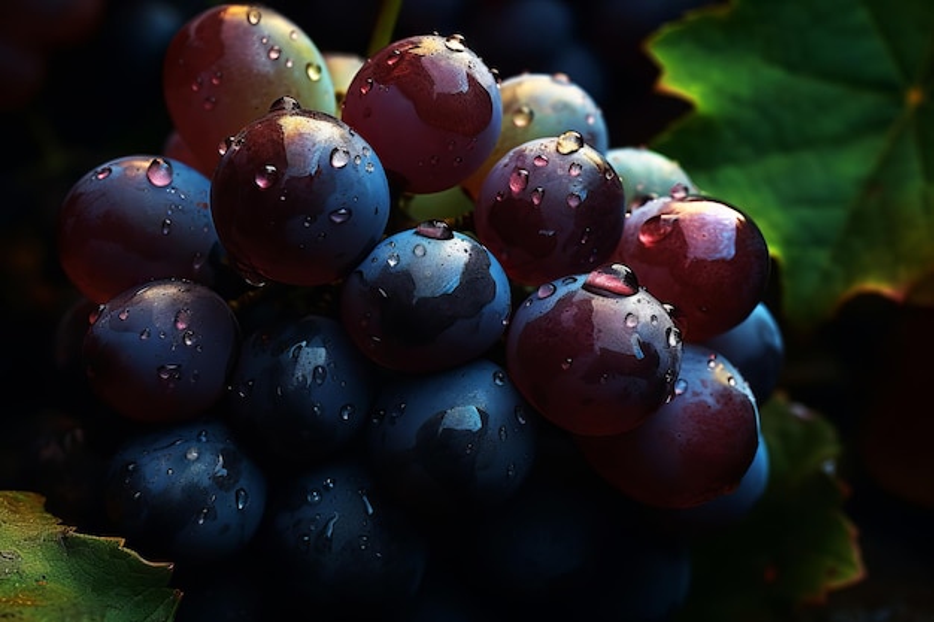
**Question:** How wide is the red grape at pixel column 425, row 111 from the gripper's point of view? Answer in millimetres. Tell me briefly.
**Answer:** 18 millimetres or so.

**Question:** Before I pick it up, is the grape at pixel column 299, row 197 wider than 34 millimetres?
**Answer:** no

